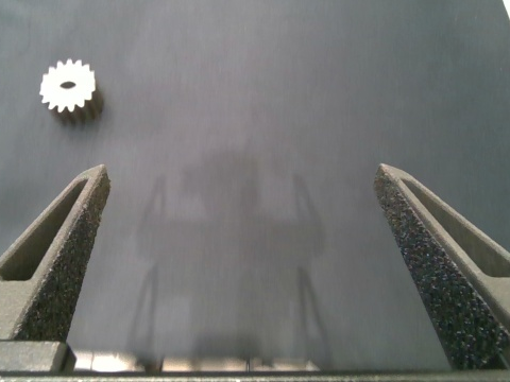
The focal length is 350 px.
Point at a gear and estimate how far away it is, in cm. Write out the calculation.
Location: (69, 89)
Opposite edges: (61, 62), (78, 121)
Apparent span = √((78 - 61)² + (121 - 62)²) = 61 px
True span ≈ 4.7 cm
Distance = focal length × true span / apparent span = 350 × 4.7 / 61 = 27.0 cm
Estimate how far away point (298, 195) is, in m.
0.26
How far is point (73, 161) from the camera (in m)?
0.27
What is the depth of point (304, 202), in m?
0.26
